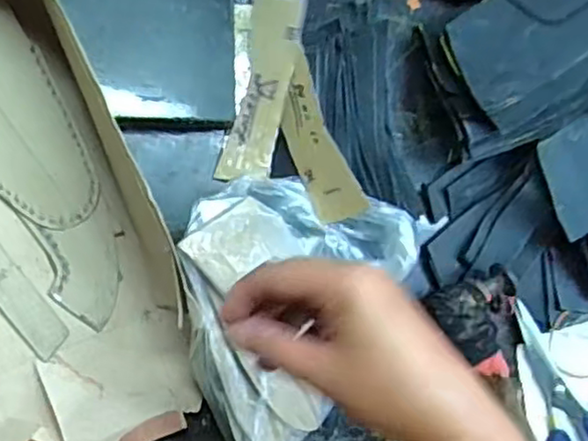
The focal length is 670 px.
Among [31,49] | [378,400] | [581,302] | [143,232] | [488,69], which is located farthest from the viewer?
[581,302]

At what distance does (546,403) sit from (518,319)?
76 mm

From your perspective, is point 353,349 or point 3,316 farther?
point 3,316

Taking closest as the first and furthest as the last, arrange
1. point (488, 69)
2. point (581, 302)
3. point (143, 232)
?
point (143, 232)
point (488, 69)
point (581, 302)

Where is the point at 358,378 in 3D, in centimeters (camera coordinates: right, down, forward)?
(2.9, 7.5, 32.1)

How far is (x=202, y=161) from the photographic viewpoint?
0.50 meters

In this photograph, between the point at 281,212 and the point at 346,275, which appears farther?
the point at 281,212

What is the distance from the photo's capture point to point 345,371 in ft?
1.06

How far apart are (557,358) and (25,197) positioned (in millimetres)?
454

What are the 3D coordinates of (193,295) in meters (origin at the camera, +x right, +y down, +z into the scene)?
(-0.067, 0.049, 0.425)

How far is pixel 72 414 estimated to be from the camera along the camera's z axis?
439mm

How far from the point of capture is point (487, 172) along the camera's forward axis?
0.58 metres

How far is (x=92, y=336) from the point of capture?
0.46m

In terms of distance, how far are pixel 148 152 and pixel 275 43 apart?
0.12 metres

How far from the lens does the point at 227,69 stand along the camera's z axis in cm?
49.8

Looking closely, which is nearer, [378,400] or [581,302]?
[378,400]

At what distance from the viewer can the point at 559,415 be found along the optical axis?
1.980 ft

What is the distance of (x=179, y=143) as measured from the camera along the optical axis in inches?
19.61

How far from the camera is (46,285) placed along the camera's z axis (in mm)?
441

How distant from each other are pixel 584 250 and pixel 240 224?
0.31 metres

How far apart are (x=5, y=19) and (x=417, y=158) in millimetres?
335

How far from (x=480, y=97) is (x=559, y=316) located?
203 millimetres

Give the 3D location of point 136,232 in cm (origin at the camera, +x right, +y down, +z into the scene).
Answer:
(-11.4, 0.9, 46.7)
